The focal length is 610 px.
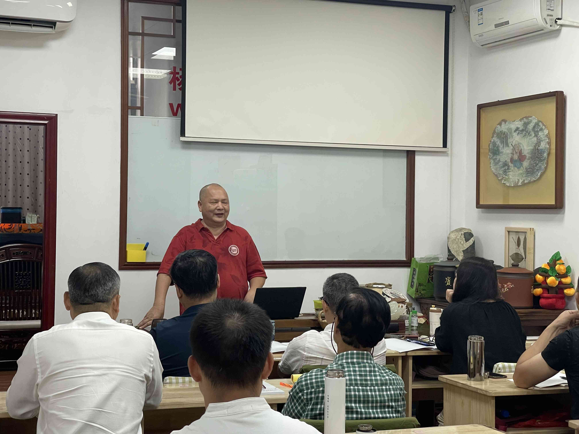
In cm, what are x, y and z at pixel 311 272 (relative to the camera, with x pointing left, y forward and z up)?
(-17, 495, -45)

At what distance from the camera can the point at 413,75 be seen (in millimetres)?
5109

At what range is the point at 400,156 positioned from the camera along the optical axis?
17.0 feet

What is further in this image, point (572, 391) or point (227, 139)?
point (227, 139)

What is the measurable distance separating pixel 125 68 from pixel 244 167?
1.15 metres

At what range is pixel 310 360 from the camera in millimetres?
2795

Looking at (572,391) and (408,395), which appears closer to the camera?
(572,391)

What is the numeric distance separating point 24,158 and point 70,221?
135 inches

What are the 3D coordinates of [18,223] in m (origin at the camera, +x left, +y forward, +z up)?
(2.78, 6.29, -0.07)

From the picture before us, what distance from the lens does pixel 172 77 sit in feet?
15.3

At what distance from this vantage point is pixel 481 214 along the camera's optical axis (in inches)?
200

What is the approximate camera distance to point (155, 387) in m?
2.11

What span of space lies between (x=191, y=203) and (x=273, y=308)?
4.11ft

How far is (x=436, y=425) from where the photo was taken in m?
3.77

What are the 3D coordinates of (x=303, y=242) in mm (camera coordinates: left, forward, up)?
(-111, 4957, -209)

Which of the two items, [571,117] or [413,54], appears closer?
[571,117]

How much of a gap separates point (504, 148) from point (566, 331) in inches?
102

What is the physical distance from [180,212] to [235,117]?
84cm

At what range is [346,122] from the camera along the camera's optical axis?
495cm

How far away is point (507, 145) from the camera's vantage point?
15.5ft

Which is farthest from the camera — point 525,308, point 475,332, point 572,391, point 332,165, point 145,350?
point 332,165

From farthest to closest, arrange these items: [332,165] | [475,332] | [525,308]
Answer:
[332,165]
[525,308]
[475,332]

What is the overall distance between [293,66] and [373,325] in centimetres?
315
